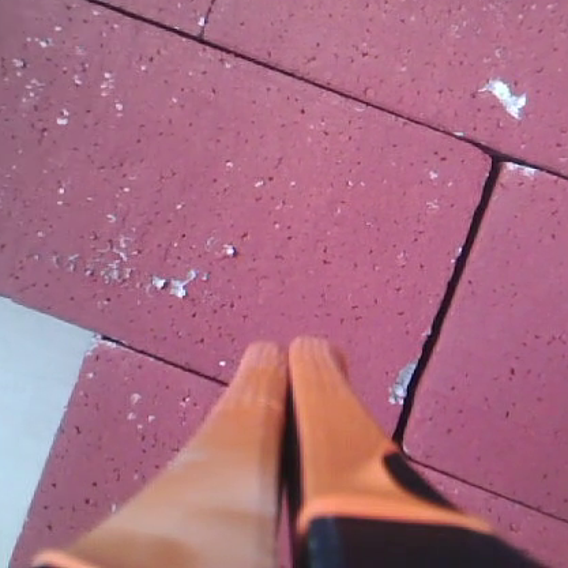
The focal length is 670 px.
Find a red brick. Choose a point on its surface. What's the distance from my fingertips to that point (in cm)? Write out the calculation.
Where the fingertips would meet: at (292, 391), depth ≈ 12.0 cm
Red brick: at (190, 151), depth ≈ 26.1 cm
Ahead = object depth − fingertip depth = 26.1 − 12.0 = 14.1 cm
Right of the fingertips ≈ -4.1 cm
Down from the fingertips ≈ -5.6 cm
Distance = √(ahead² + right² + down²) = √(14.1² + (-4.1)² + (-5.6)²) = 15.7 cm
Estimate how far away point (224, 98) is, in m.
0.260
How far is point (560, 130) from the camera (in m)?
0.255
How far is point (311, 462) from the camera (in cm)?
7.9
